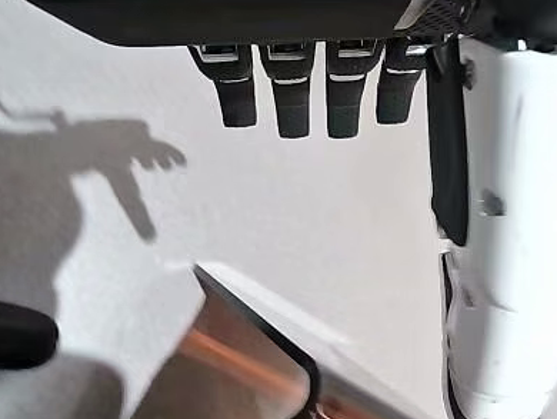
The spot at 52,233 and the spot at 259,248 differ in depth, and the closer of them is the spot at 52,233.
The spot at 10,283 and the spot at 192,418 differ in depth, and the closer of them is the spot at 10,283.
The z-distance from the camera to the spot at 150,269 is 60.1 cm.
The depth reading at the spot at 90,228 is 56.3 cm.
